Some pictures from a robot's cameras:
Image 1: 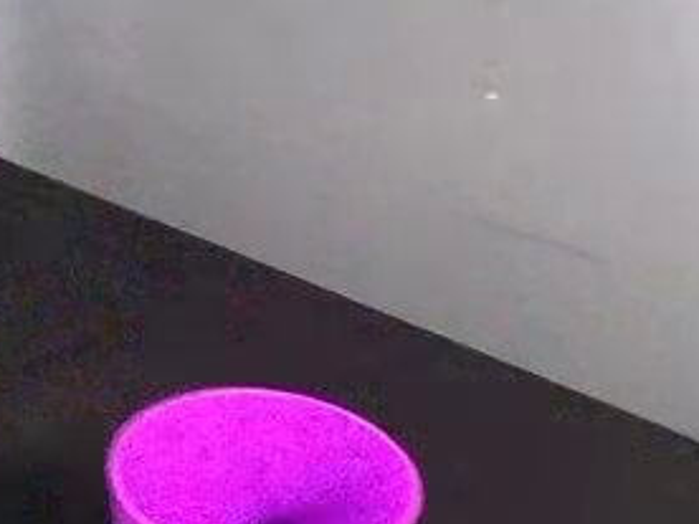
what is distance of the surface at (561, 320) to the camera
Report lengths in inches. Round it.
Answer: 30 in
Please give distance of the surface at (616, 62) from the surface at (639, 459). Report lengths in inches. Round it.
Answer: 14 in
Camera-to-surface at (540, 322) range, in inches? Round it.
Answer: 30 in
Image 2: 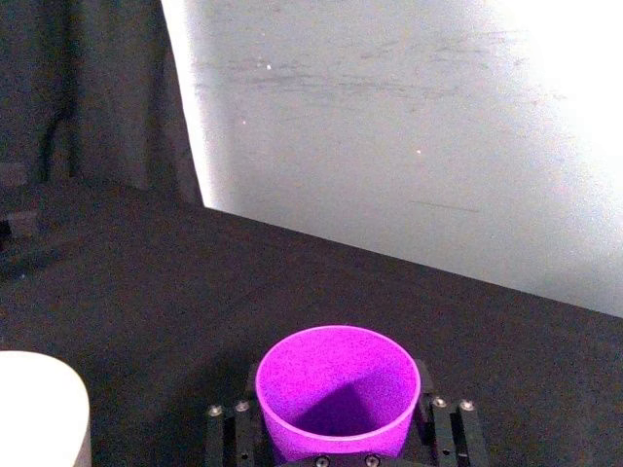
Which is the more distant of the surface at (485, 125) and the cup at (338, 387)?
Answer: the surface at (485, 125)
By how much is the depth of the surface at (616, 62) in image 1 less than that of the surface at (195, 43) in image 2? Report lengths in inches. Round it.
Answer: 7 in
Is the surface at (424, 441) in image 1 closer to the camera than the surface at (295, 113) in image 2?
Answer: yep
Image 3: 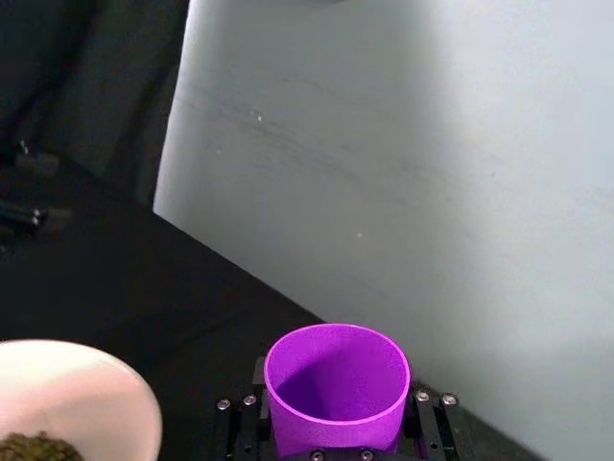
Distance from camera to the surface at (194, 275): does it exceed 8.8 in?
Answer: yep
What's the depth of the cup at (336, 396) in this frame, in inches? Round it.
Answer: 7 in
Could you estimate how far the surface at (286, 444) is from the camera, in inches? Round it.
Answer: 5 in
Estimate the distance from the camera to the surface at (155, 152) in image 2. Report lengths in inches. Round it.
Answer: 34 in
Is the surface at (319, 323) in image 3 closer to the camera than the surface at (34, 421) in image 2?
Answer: nope
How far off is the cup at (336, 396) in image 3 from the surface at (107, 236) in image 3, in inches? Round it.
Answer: 18 in
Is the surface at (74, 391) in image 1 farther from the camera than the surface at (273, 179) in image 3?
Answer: nope
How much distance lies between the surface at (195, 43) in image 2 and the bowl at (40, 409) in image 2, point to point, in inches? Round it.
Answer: 34 in
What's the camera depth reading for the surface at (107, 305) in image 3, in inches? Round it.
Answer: 16 in
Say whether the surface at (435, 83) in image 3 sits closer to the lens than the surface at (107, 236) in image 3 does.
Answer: nope
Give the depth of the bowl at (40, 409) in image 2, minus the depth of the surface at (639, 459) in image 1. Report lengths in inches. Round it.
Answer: -8 in
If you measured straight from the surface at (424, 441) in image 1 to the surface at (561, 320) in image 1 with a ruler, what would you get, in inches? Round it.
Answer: 16 in
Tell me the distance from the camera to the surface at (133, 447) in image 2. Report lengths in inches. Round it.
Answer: 9 in
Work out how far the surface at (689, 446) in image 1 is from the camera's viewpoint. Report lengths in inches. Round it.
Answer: 16 in
